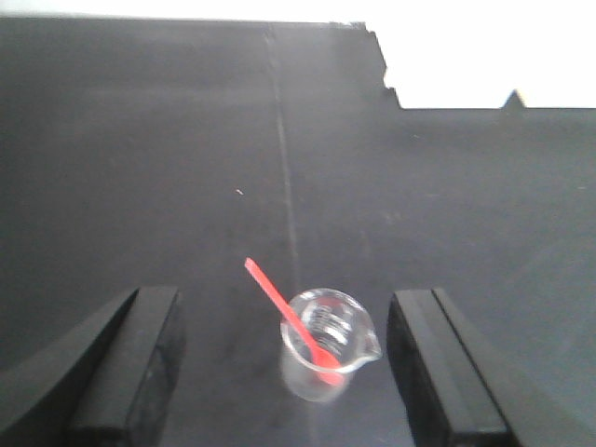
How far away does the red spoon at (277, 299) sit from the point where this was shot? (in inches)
11.7 in
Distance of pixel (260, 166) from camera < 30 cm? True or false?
False
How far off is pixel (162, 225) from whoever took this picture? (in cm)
43.8 cm
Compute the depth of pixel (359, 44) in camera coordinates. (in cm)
66.7 cm
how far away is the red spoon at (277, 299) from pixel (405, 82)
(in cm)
35.3 cm
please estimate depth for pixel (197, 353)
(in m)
0.362 m
